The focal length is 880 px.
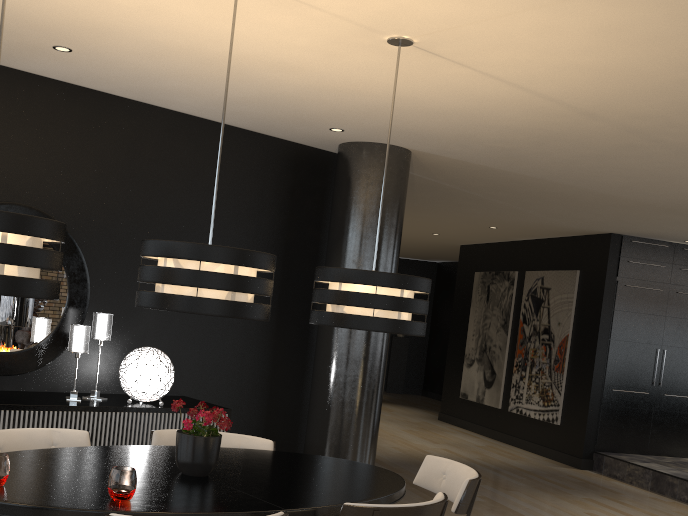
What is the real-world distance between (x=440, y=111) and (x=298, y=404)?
8.80 feet

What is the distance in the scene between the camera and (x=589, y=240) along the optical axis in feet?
35.2

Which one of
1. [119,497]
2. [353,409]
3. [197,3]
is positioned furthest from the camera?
[353,409]

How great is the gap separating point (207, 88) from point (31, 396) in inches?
84.7

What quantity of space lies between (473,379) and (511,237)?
219 centimetres

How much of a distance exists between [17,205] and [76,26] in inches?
56.3

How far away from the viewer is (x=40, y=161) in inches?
216

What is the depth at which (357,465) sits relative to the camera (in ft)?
13.6

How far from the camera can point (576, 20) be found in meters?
3.69

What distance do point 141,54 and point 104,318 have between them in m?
1.67

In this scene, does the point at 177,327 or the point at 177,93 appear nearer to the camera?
the point at 177,93

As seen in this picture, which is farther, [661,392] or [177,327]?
[661,392]

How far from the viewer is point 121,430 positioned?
206 inches

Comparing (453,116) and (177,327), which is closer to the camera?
(453,116)

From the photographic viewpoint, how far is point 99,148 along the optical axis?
5.76 m

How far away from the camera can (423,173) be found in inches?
302

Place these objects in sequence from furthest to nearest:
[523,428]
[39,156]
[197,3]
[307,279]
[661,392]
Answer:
[523,428], [661,392], [307,279], [39,156], [197,3]

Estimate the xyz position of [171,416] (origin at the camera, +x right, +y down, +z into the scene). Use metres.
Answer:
(-1.09, 1.00, 5.46)

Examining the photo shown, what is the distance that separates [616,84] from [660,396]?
6922mm

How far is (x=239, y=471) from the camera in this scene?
3.63 m

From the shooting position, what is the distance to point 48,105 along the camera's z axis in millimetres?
5526

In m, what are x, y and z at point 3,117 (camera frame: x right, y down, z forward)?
(-2.06, -0.85, 5.34)

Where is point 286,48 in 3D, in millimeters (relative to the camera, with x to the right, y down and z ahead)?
(-286, -1018, 4446)
